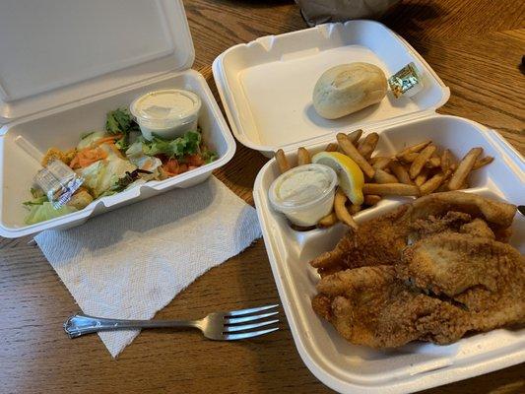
The object referred to as the metal fork at pixel (206, 324) is roughly 17.1 centimetres long.
Taking its longest dimension, the open container lid at pixel (294, 75) measures about 24.1 centimetres.
The width of the bread roll at pixel (348, 89) is 5.0 centimetres.
The maximum extent of the bread roll at pixel (348, 89) is roughly 7.9 centimetres.
